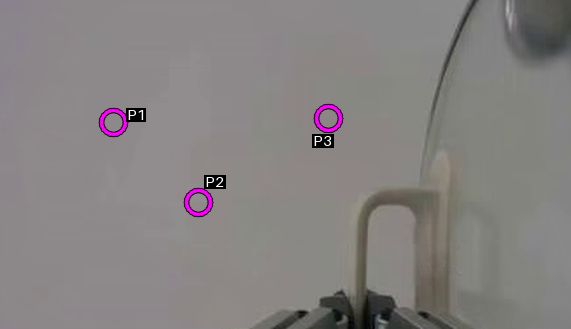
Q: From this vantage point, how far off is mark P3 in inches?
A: 23.1 in
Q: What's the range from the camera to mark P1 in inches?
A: 25.7 in
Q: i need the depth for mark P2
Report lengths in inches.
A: 23.9 in
